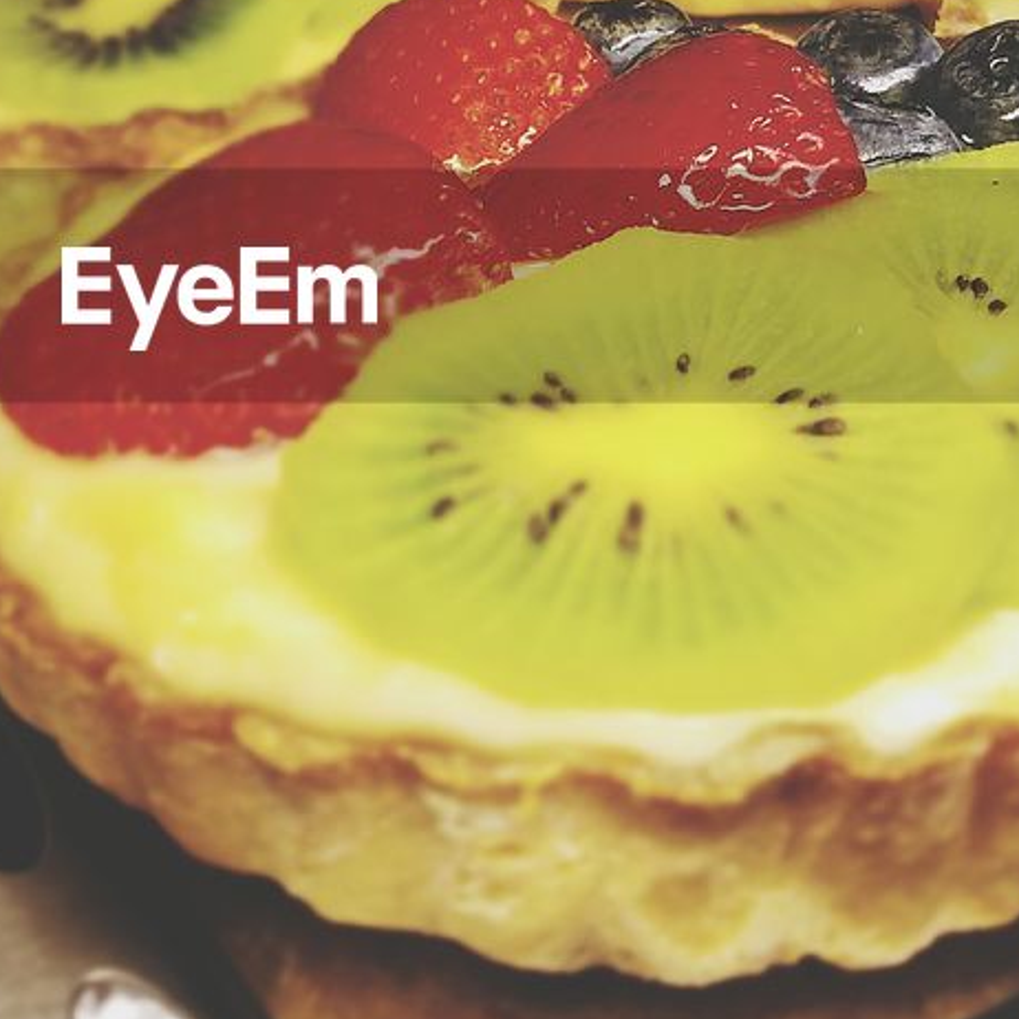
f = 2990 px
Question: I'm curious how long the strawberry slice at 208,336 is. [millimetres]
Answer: 36 millimetres

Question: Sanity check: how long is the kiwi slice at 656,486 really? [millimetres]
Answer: 47 millimetres

